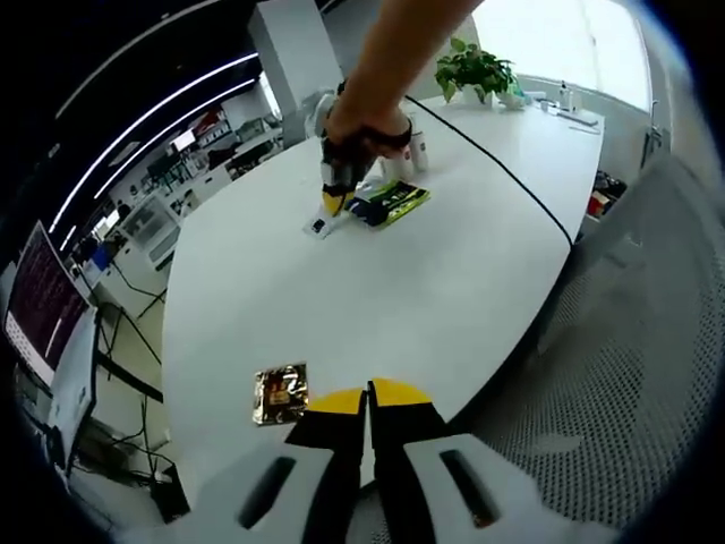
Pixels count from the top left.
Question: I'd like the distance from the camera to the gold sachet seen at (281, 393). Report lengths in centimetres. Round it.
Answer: I'd estimate 20cm.

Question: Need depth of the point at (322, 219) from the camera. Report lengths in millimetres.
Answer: It's roughly 403mm from the lens.

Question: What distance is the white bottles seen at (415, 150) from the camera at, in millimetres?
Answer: It's about 395mm away.

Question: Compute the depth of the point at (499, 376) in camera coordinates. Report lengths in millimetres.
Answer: Depth: 165mm.

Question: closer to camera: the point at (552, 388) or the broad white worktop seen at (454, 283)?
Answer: The point at (552, 388) is closest.

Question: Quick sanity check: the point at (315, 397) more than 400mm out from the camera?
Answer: No

